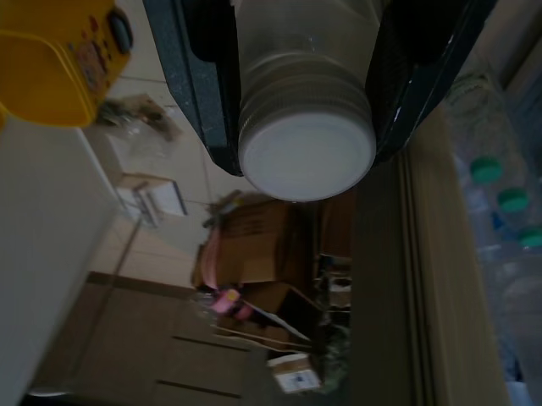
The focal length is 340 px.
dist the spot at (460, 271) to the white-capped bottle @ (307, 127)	0.278 m.
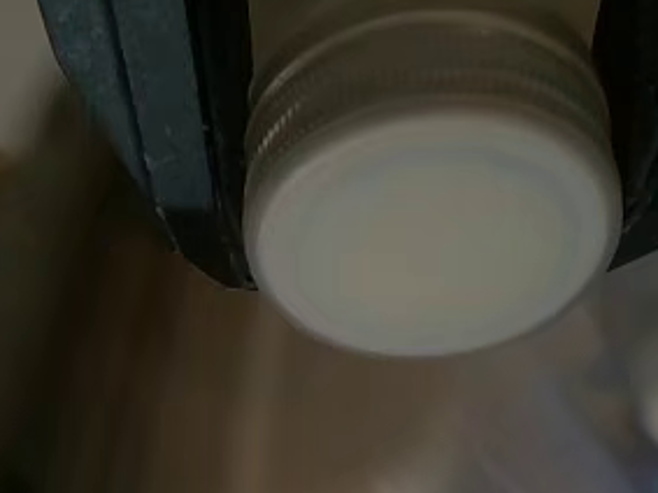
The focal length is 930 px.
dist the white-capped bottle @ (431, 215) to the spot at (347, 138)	0.011 m.
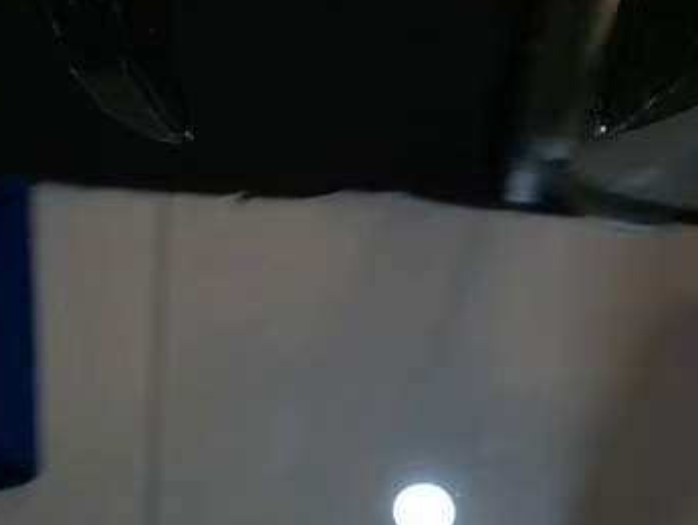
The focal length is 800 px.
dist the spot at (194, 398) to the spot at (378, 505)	0.183 m.
